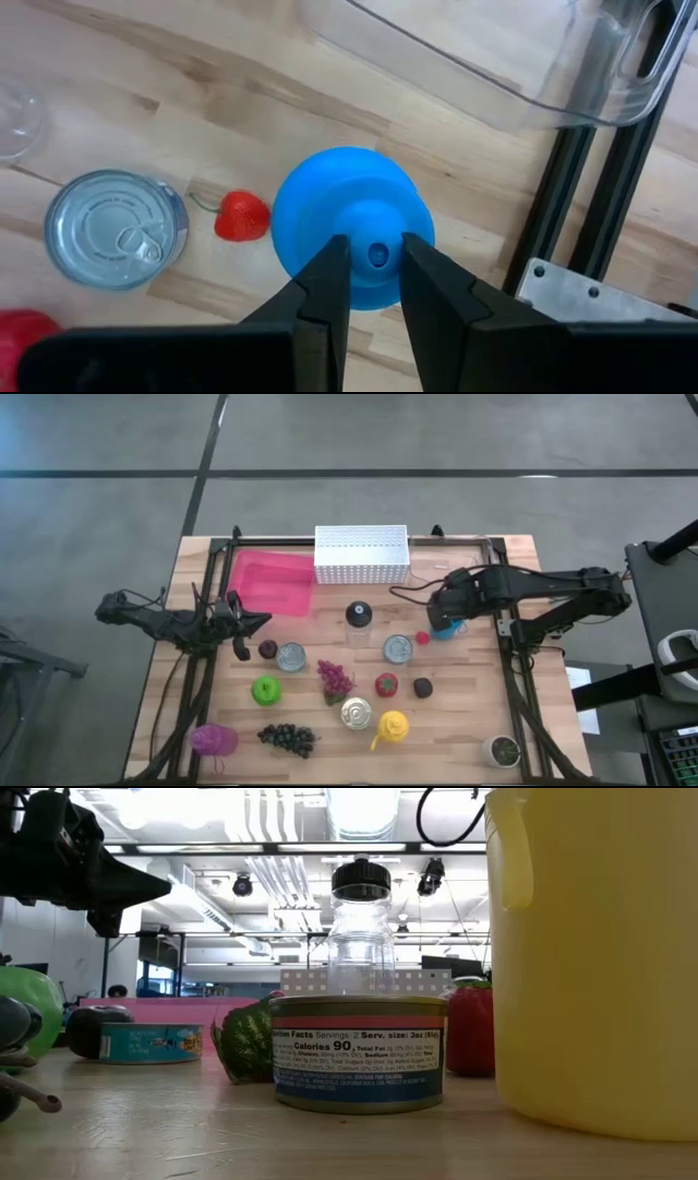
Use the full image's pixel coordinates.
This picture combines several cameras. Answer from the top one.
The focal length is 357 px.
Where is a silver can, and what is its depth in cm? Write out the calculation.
Pixel: (115, 229)
Edge pixels: (99, 287), (131, 173)
Apparent size = √((131 - 99)² + (287 - 173)²) = 118 px
Actual size ≈ 8.2 cm
Depth = focal length · actual size / apparent size = 357 · 8.2 / 118 = 24.8 cm
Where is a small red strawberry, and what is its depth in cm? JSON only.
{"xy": [241, 216], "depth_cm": 25.6}
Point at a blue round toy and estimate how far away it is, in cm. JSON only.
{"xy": [352, 222], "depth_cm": 10.9}
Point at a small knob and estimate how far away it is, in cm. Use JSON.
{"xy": [377, 257], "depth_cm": 10.3}
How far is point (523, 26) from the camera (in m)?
0.31
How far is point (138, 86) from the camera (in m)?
0.27
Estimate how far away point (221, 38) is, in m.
0.28
